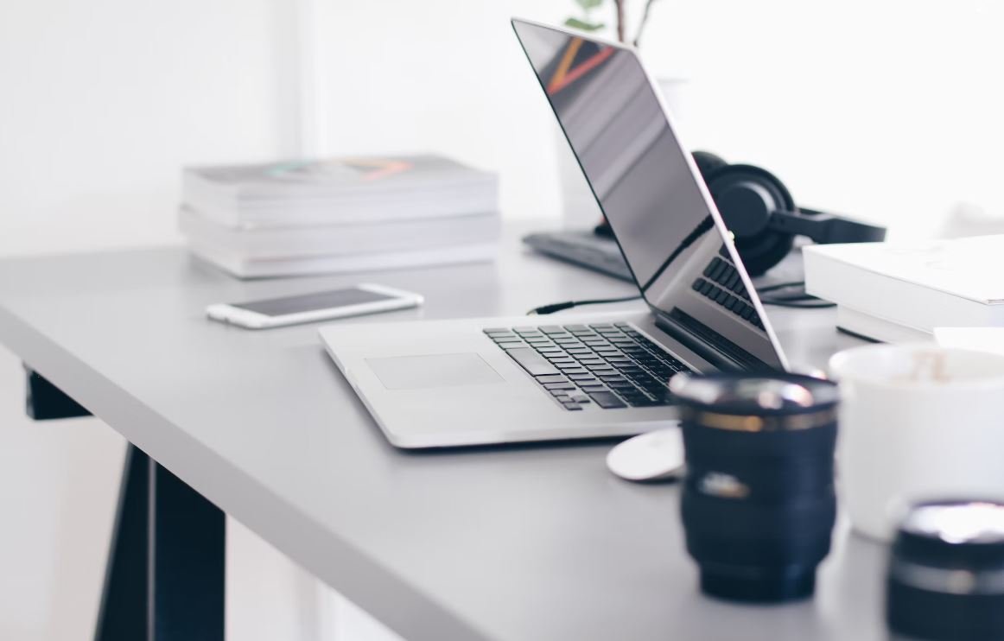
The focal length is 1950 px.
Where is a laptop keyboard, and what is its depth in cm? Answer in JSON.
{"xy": [593, 363], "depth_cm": 123.2}
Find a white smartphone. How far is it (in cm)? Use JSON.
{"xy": [312, 307], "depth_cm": 145.4}
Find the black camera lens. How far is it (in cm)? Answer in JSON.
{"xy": [758, 481], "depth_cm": 87.3}
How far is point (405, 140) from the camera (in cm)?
209.5
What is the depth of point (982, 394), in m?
0.919
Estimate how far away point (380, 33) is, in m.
2.059
